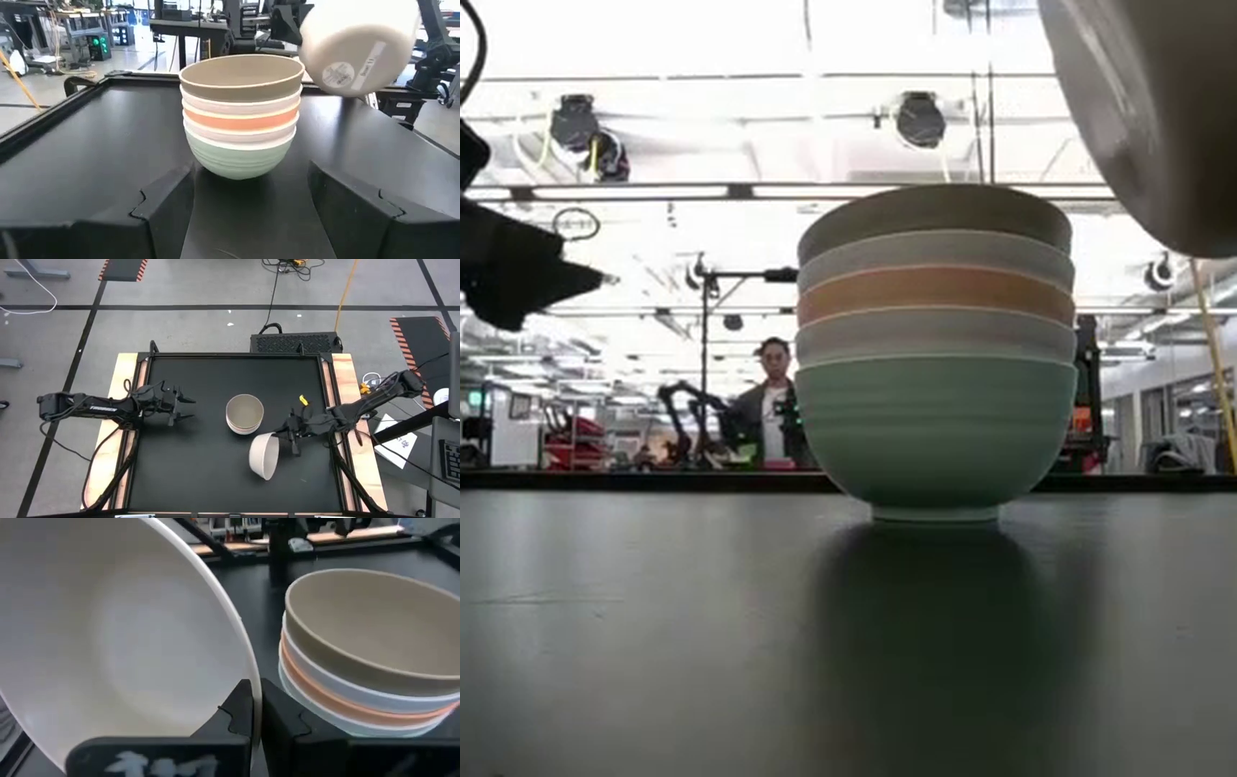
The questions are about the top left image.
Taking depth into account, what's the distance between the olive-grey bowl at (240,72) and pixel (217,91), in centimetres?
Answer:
13.6
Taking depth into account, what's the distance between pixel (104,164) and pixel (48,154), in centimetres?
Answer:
9.3
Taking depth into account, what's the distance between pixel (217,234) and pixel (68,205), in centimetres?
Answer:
17.6
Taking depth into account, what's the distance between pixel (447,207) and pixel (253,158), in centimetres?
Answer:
26.3
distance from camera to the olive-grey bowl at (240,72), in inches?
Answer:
13.6
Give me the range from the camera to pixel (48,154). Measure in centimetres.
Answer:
34.9
